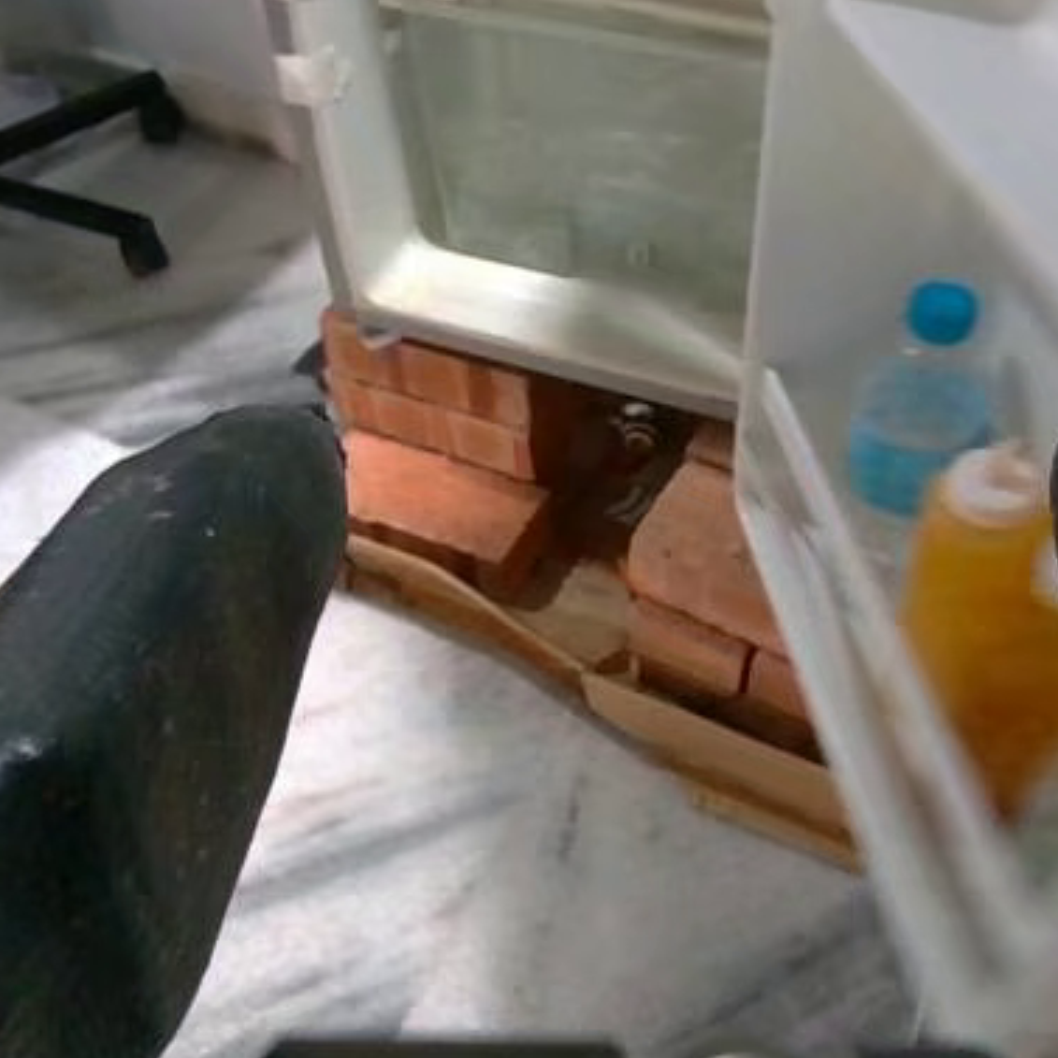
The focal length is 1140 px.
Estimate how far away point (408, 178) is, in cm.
91.2
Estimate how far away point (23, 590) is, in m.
0.066
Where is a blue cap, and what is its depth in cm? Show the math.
Pixel: (941, 310)
Opposite edges: (907, 312), (978, 312)
Size in the image = 978 - 907 = 71 px
Real size ≈ 3.2 cm
Depth = focal length * real size / size in the image = 1140 * 3.2 / 71 = 51.4 cm
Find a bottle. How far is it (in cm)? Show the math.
Pixel: (921, 413)
Opposite edges: (875, 507), (978, 314)
Size in the image = sqrt((978 - 875)^2 + (507 - 314)^2) = 219 px
Real size ≈ 10.3 cm
Depth = focal length * real size / size in the image = 1140 * 10.3 / 219 = 53.6 cm
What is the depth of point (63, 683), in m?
0.060
